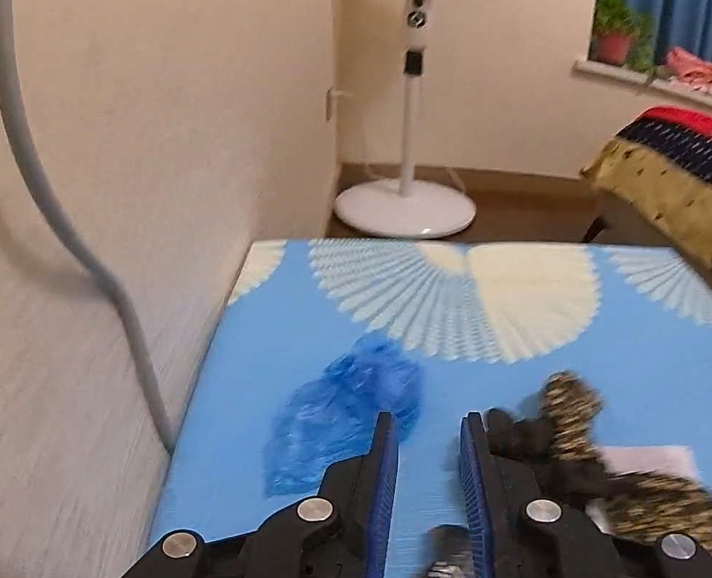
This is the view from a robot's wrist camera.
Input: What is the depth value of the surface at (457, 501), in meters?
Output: Approximately 0.207 meters
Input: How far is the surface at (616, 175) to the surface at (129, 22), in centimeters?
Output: Approximately 103.5 centimeters
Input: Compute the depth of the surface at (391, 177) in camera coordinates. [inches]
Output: Approximately 55.1 inches
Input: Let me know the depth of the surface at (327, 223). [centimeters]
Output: Approximately 114.3 centimeters
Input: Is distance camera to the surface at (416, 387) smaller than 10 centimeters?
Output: Nope
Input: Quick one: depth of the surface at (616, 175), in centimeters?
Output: Approximately 89.5 centimeters
